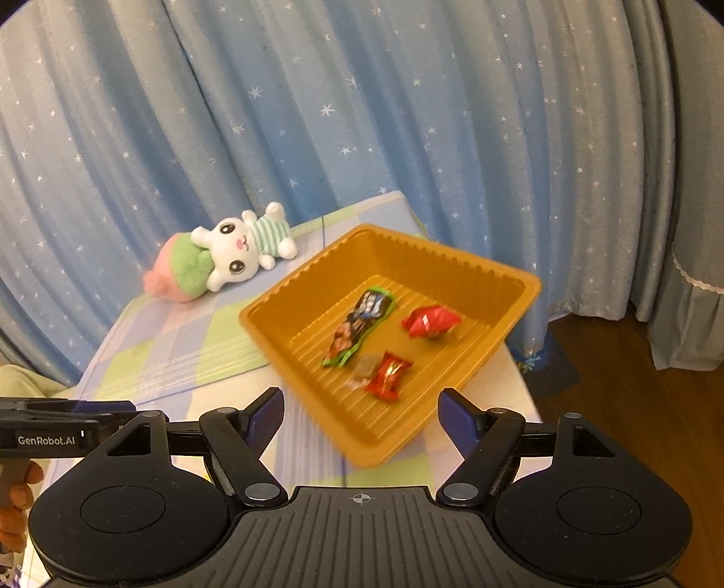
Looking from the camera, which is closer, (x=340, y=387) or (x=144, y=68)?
(x=340, y=387)

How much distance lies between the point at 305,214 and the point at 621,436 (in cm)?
115.9

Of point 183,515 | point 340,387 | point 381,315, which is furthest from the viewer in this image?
point 381,315

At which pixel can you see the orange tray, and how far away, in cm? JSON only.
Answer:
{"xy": [483, 294], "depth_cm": 32.0}

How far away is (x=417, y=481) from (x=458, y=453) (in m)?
0.040

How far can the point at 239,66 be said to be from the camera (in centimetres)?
57.3

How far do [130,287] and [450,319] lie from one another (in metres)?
0.952

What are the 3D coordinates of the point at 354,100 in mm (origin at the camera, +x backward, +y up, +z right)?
(-604, 440, -13)

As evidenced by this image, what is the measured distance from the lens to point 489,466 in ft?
0.213

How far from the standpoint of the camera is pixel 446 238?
36.22 inches

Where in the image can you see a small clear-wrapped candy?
(364, 367)

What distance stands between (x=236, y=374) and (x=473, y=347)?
29.8 cm

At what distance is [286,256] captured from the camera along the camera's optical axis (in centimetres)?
60.3

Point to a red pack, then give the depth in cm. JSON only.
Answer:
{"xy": [430, 321], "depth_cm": 31.7}

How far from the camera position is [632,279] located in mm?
967

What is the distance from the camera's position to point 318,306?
43.8 centimetres

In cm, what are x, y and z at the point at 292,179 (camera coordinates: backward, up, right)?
(-78.1, 32.8, -16.9)

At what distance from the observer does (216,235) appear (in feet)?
1.864

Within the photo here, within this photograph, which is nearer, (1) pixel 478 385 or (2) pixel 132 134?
(1) pixel 478 385

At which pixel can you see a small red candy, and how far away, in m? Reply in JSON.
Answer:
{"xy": [387, 376], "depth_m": 0.313}

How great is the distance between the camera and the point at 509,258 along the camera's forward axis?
35.70 inches

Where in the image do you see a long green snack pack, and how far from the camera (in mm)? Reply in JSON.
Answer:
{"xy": [360, 326], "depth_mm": 377}
